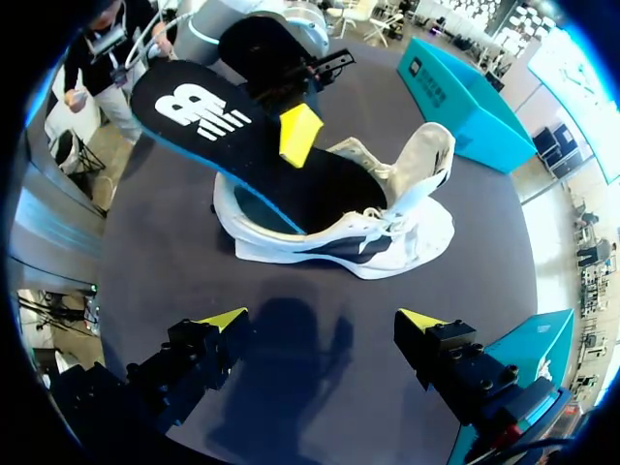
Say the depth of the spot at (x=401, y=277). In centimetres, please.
roughly 25.9 centimetres

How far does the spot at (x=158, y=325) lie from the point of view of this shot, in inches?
roughly 7.4 inches

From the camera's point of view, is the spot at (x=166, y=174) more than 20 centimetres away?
yes

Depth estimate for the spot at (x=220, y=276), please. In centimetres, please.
roughly 22.4 centimetres

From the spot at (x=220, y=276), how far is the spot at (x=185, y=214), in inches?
roughly 4.1 inches

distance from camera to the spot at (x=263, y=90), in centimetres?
roughly 14.5 centimetres

